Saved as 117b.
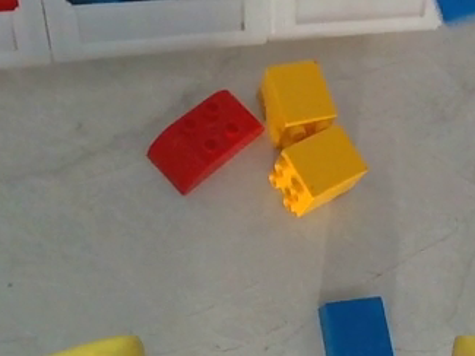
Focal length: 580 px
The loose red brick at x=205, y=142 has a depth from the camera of 31.3 cm.
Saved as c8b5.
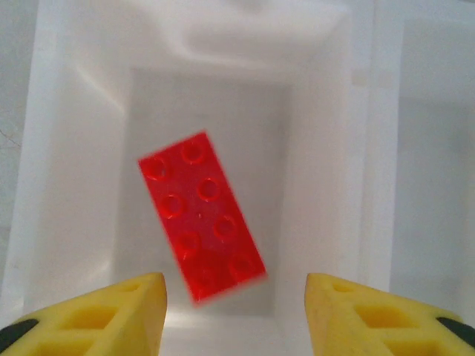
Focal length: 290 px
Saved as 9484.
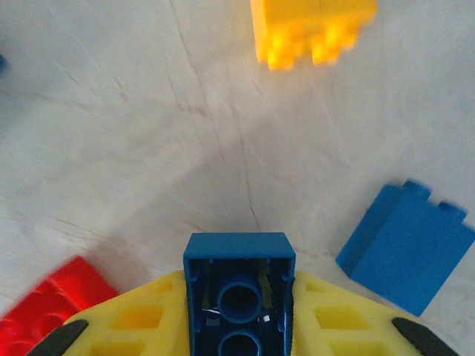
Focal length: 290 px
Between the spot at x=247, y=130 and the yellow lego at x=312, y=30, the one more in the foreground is the yellow lego at x=312, y=30.
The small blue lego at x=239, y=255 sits 7.8 cm from the camera.
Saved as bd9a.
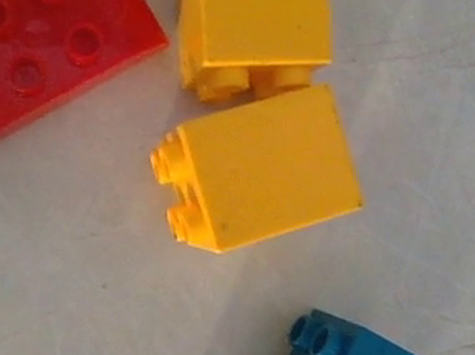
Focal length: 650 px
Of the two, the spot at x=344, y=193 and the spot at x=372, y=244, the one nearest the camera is the spot at x=344, y=193.
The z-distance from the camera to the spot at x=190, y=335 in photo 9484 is 7.7 cm.
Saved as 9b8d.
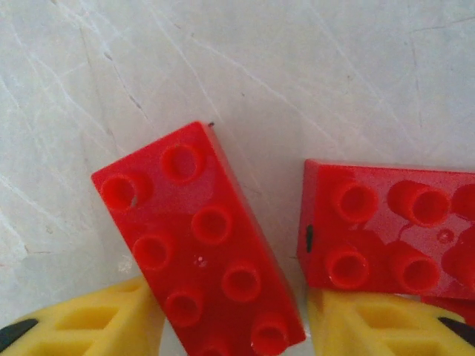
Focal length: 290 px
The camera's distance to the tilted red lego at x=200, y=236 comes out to 6.7 cm.
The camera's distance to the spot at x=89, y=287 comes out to 9.8 cm.
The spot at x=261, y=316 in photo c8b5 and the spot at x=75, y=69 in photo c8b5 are 16.0 cm apart.
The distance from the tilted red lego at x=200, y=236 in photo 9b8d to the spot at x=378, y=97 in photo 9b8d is 6.4 cm.
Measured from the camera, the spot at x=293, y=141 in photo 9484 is 11.5 cm away.
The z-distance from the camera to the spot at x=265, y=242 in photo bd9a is 18.7 cm.
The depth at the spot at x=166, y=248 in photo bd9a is 18.0 cm.
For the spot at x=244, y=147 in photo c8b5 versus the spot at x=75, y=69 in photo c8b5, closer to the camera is the spot at x=75, y=69 in photo c8b5.
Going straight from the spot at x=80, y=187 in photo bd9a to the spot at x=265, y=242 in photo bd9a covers 5.5 cm.
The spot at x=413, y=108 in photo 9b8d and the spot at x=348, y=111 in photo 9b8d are 1.8 cm apart.
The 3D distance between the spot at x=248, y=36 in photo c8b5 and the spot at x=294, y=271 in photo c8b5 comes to 11.4 cm.
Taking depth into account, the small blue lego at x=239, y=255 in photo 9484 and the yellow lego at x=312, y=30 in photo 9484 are 6.7 cm apart.
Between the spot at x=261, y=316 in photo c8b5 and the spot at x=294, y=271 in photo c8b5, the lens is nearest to the spot at x=294, y=271 in photo c8b5.
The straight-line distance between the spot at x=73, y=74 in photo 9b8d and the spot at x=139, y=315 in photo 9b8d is 7.2 cm.
